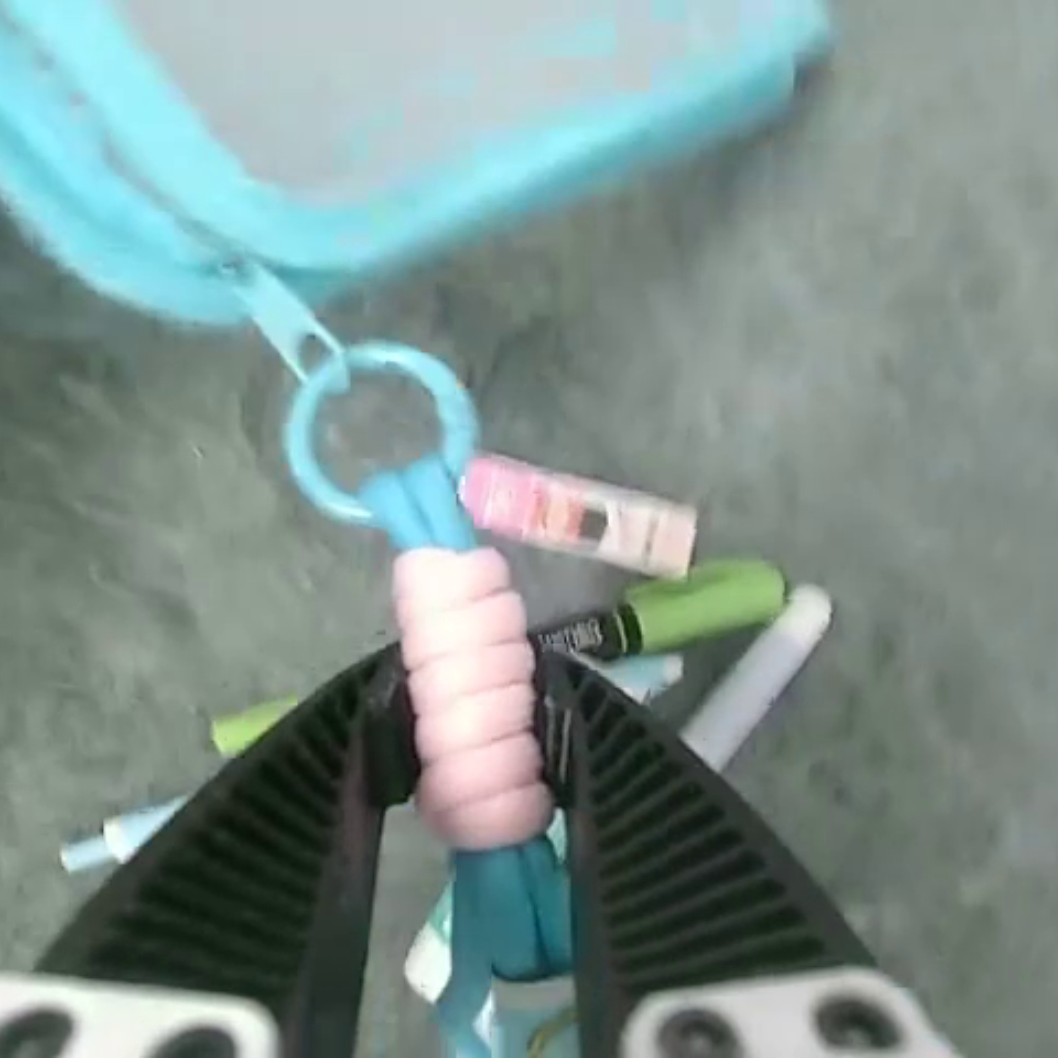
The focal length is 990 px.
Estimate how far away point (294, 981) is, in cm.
8.0
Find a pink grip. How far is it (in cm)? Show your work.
Pixel: (486, 799)
Edges: (456, 554), (490, 847)
Size in the image = sqrt((490 - 456)**2 + (847 - 554)**2) = 295 px
Actual size ~ 3.8 cm
Depth = focal length * actual size / size in the image = 990 * 3.8 / 295 = 12.8 cm
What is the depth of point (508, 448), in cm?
24.5
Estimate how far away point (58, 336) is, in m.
0.224
